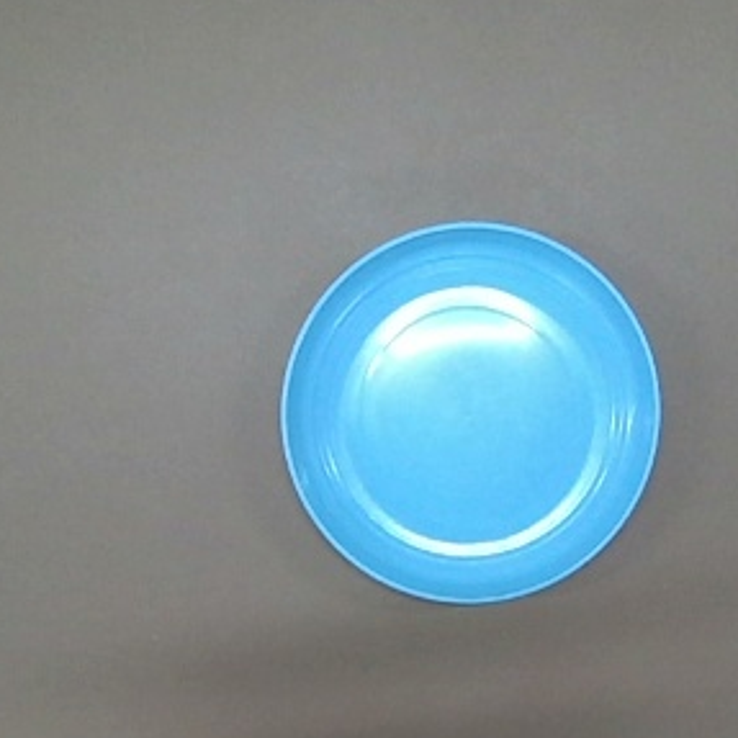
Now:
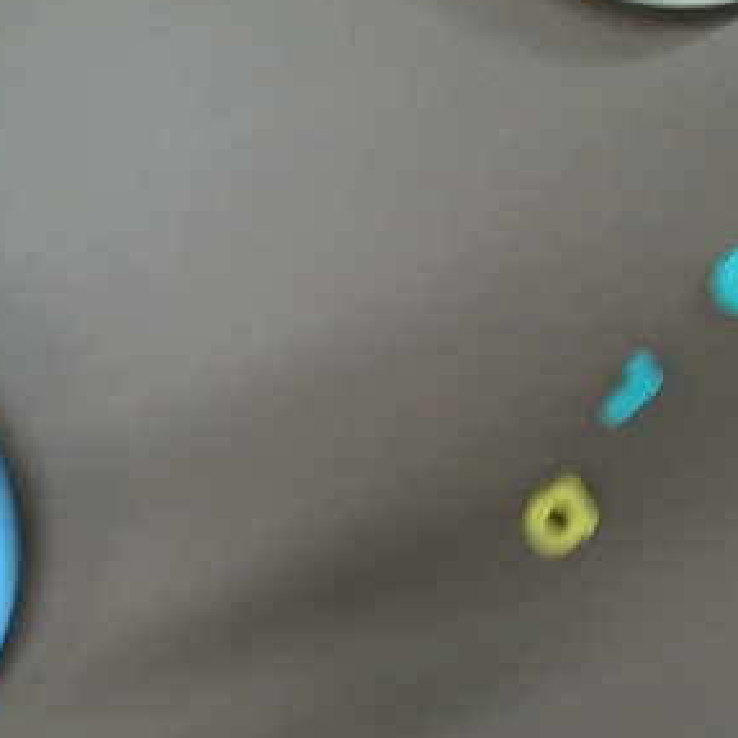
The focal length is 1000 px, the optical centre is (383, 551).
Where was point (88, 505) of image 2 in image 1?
[682, 465]
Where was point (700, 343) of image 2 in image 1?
out of view
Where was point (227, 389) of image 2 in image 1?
out of view
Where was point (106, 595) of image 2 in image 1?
[670, 529]
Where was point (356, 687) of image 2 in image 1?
out of view
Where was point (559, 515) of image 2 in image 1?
out of view
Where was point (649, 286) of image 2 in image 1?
out of view
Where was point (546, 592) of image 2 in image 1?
out of view
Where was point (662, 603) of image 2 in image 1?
out of view
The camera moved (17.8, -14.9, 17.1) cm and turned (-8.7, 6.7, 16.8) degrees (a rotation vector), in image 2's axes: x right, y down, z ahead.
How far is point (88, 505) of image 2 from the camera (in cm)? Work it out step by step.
In image 1: (682, 465)
Lens distortion: small
Without the rotation = (682, 465) rotated by (8.7, -6.7, -16.8) degrees = (507, 248)
Shift in x = 507 - 88 = 419 px
Pixels from centre = 507 - 383 = 124 px
Depth = (focal length × move right - pixels from centre × move ahead) / shift = (1000 × 17.8 - 124 × 17.1) / 419 = (17800 - 2120.4) / 419 = 15679.6 / 419 = 37.4 cm
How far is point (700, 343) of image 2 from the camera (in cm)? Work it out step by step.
In image 1: out of view, so can't triangulate
Depth ≈ 39.6 cm
